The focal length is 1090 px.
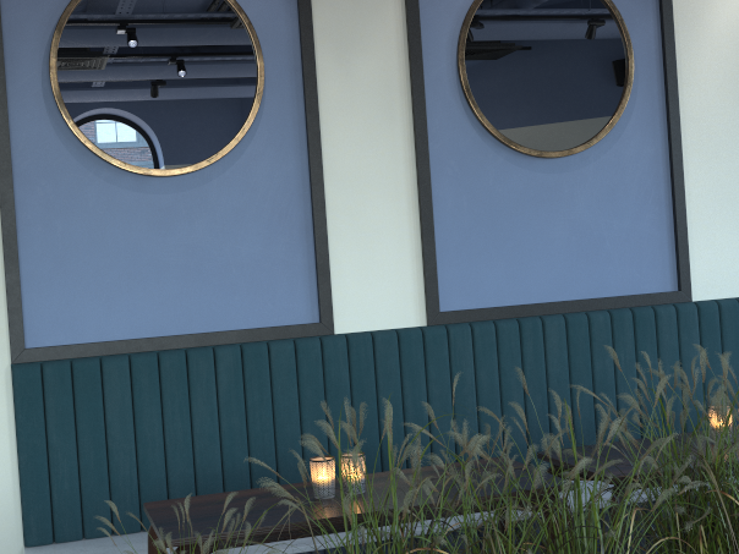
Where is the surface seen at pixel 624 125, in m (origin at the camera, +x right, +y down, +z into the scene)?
(1.16, -0.69, 4.97)

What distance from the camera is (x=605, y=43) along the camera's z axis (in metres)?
4.93

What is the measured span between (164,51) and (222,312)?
1.07 m

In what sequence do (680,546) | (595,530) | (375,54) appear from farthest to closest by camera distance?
1. (375,54)
2. (680,546)
3. (595,530)

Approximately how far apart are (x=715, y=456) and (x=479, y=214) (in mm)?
2213

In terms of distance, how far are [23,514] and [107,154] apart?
1420 mm

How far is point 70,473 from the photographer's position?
4.14m

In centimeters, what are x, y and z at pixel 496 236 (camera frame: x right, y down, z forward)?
(55, -18, 478)

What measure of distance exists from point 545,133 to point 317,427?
1642mm

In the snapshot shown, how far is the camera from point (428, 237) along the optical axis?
15.3ft

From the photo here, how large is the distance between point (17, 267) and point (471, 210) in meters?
1.92

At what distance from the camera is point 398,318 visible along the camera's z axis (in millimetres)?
4640

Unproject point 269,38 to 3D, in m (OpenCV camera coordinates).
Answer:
(-0.41, -0.99, 4.46)

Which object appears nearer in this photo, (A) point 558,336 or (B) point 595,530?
(B) point 595,530

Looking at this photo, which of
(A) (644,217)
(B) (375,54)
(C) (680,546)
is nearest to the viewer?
(C) (680,546)

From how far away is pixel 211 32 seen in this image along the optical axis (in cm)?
437

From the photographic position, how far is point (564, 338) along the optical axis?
15.7 feet

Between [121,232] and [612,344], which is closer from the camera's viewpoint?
[121,232]

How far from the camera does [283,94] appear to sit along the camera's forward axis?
4.48 metres

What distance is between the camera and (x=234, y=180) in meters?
4.41

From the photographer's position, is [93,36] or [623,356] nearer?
[93,36]

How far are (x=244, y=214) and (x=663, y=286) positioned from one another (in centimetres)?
198

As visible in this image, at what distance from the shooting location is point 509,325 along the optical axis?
4.71 meters
